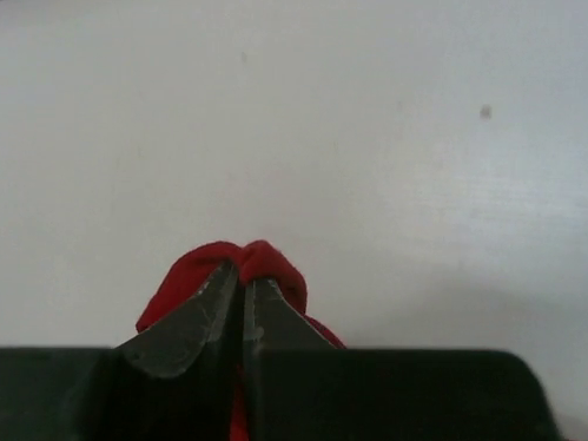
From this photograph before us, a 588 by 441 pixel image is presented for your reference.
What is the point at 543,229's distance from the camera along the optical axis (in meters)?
0.27

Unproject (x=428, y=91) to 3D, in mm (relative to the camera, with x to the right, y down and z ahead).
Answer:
(88, -85, 311)

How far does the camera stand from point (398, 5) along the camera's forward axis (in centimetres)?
33.1

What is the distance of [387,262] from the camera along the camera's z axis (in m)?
0.31

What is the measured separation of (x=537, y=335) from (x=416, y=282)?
0.07 metres

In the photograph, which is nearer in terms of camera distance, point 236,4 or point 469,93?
point 469,93

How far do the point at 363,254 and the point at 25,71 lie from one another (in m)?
0.52

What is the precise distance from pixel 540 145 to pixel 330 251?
14.3cm

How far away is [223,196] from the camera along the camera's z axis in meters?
0.38

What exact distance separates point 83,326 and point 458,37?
1.345 ft

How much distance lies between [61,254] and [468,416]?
20.29 inches

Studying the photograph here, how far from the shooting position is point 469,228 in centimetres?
28.5

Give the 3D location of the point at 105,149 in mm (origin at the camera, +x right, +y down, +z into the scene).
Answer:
(-197, -74, 468)

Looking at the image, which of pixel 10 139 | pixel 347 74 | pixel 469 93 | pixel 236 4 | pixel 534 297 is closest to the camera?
pixel 534 297

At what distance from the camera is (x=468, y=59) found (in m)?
0.30

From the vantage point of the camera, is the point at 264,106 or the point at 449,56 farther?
the point at 264,106

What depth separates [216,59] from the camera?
0.41m

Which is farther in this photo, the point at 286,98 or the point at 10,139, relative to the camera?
the point at 10,139

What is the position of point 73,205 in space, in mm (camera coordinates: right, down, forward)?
(-236, -16, 479)

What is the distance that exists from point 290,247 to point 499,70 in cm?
17.8

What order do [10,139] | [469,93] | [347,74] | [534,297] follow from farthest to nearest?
[10,139] → [347,74] → [469,93] → [534,297]

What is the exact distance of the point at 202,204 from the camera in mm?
391

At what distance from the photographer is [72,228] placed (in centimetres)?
47.4
